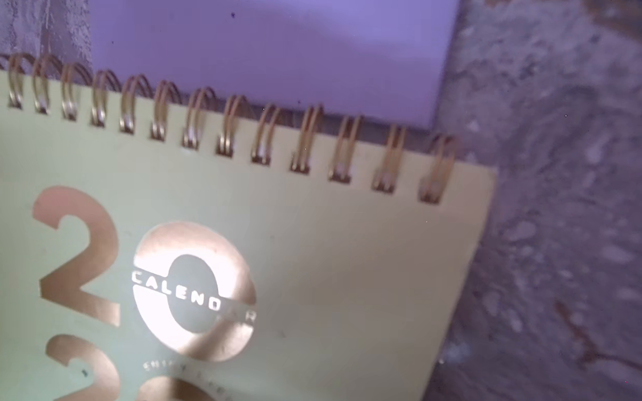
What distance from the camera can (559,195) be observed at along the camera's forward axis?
0.264 ft

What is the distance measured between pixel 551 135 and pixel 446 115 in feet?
0.07

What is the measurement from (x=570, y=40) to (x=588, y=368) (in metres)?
0.06

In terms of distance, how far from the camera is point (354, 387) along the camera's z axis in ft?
0.26

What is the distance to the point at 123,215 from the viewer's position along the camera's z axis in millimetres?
82

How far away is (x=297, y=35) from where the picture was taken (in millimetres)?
101

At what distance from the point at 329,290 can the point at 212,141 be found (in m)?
0.04

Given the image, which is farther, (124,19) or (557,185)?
(124,19)

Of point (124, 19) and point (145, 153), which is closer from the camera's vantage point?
point (145, 153)

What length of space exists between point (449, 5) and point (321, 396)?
0.09m

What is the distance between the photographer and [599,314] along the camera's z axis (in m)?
0.08

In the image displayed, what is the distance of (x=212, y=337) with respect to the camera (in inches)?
3.35

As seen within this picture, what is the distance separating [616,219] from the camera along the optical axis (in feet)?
0.25

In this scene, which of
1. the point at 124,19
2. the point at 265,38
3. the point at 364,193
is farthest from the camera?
the point at 124,19

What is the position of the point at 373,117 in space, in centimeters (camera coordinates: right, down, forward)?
(1.3, -2.0, 9.5)

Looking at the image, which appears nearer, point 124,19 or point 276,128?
point 276,128

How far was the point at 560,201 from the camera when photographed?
8.1 centimetres

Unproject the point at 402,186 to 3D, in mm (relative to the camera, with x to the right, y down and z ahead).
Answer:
(15, -2, 70)

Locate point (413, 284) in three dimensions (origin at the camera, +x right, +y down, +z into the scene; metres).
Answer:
(0.018, 0.016, 0.073)

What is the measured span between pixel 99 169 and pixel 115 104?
1.6 centimetres

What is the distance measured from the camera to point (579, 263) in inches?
3.15

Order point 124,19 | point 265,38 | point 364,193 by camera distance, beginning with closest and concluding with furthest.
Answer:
1. point 364,193
2. point 265,38
3. point 124,19
